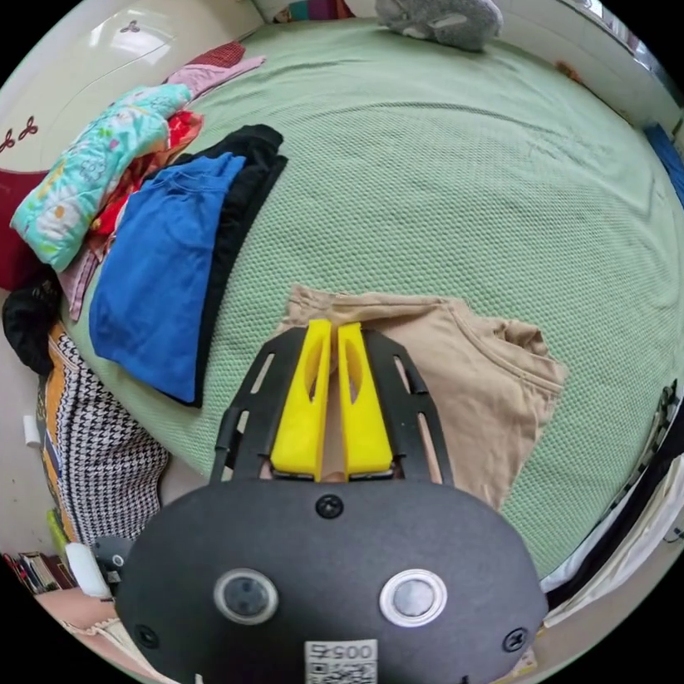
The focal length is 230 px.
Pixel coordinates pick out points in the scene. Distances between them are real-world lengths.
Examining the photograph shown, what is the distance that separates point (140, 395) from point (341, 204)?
41.1cm

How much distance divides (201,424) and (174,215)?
0.267 metres

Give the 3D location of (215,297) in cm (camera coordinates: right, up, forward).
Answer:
(-14.3, 4.9, 23.5)

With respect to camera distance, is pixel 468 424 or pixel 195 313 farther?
pixel 195 313

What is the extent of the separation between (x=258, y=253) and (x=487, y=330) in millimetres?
257

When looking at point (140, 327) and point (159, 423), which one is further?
point (159, 423)

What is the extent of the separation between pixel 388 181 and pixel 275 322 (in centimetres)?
20.9

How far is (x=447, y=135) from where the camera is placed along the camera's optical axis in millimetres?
223

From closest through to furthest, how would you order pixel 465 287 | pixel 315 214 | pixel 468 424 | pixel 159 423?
pixel 468 424 → pixel 465 287 → pixel 315 214 → pixel 159 423

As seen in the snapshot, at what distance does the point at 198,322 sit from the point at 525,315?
1.138ft

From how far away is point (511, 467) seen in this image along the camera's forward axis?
17.2 centimetres

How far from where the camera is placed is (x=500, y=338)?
186 mm

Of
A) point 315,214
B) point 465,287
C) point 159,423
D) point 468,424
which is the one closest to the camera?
point 468,424

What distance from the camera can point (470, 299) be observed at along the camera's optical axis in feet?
0.677

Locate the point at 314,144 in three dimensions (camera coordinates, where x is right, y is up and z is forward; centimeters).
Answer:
(-3.8, 27.6, 25.2)

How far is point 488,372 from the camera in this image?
17.7 centimetres

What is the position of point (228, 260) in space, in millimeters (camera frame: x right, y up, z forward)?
(-127, 91, 232)

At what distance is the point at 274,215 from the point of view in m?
0.248

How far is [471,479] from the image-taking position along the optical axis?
0.180 meters

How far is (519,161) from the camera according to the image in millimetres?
202

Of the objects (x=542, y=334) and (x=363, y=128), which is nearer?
(x=542, y=334)

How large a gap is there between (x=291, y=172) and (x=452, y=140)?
0.228 meters

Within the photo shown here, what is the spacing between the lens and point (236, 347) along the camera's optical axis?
25.0 cm
